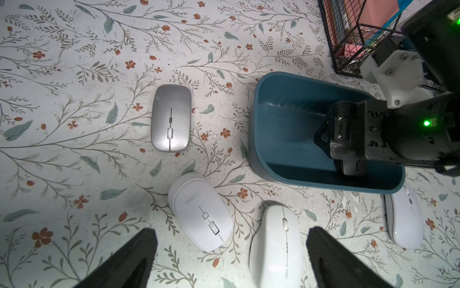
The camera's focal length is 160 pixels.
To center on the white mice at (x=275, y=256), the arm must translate right.
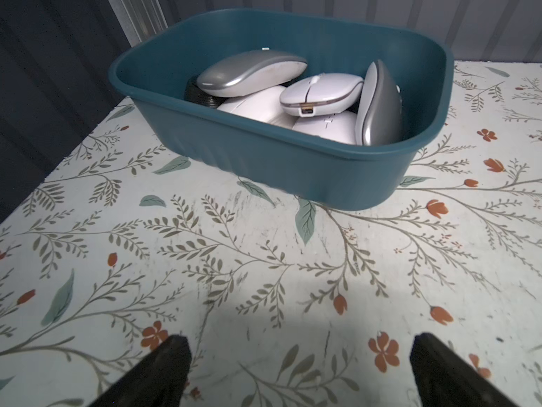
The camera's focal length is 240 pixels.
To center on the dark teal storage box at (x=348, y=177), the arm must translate right.
